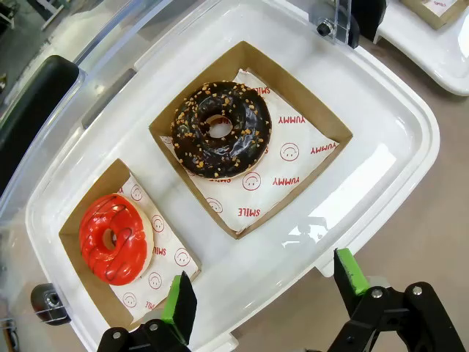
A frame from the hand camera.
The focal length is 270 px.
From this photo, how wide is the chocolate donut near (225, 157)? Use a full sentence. The estimated width of the chocolate donut near (225, 157) is 9.0 cm.
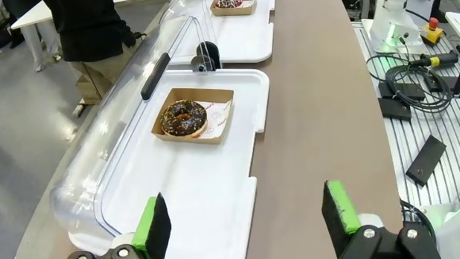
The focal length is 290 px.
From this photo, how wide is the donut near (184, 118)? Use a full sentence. The estimated width of the donut near (184, 118) is 8.9 cm.
